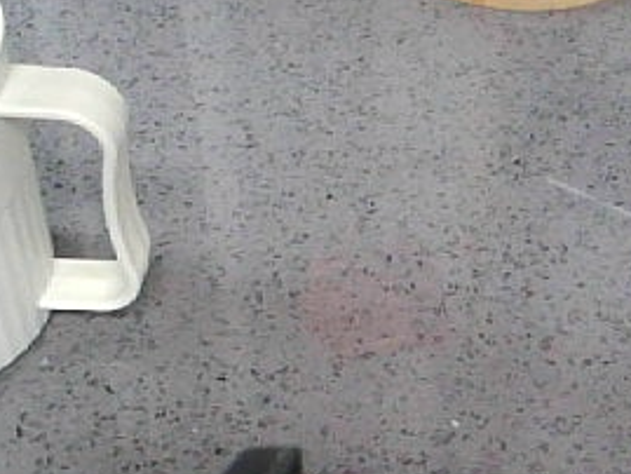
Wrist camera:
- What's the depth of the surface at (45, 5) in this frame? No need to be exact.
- about 45cm
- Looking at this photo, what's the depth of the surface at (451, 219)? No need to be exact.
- about 37cm
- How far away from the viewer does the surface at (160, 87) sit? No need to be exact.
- about 42cm
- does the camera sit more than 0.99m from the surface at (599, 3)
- no
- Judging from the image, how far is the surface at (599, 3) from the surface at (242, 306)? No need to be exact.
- about 20cm
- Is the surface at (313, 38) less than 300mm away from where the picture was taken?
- no
